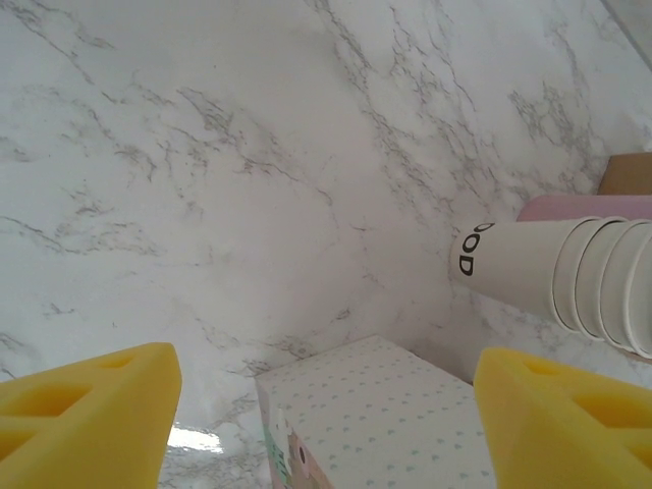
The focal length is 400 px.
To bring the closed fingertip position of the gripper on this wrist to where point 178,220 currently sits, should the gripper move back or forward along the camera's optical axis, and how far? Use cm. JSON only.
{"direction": "forward", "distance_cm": 16.5}

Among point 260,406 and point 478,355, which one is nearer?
point 260,406

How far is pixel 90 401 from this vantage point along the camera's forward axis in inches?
2.57

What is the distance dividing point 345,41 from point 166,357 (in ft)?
0.934

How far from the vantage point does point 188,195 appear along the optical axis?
0.262m

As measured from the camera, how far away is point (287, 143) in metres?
0.290

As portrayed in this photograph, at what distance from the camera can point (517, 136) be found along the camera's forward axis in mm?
400

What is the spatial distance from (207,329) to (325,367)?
0.298 feet

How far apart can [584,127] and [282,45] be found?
1.212 feet

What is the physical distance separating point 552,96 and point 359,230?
0.277 m

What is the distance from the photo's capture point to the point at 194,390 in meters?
0.276

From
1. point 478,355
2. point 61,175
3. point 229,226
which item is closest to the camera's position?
point 61,175

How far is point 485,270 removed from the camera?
0.333 meters

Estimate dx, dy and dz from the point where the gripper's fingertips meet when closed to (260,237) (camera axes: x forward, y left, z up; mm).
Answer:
(192, 47, 34)

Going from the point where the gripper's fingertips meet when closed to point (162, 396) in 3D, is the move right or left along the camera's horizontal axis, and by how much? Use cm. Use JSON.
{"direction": "left", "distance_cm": 3.7}

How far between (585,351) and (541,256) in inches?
12.02

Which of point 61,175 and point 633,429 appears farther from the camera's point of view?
point 61,175

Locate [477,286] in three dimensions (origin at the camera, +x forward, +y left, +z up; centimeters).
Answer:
(35.4, -13.7, -3.9)

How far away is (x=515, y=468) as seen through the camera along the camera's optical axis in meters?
0.076

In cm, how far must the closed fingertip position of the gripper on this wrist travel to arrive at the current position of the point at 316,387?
18.9

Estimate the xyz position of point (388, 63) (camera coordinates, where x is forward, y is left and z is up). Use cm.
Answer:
(32.2, -5.3, 14.7)

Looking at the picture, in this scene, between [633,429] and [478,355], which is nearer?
[633,429]

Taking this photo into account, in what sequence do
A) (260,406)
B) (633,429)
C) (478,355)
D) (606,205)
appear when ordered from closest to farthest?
(633,429) → (260,406) → (606,205) → (478,355)

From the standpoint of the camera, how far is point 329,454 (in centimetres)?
20.4

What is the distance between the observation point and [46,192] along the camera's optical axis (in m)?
0.226

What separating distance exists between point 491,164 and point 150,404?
0.382 meters

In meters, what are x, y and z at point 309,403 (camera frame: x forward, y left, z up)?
(0.253, 0.010, -0.102)
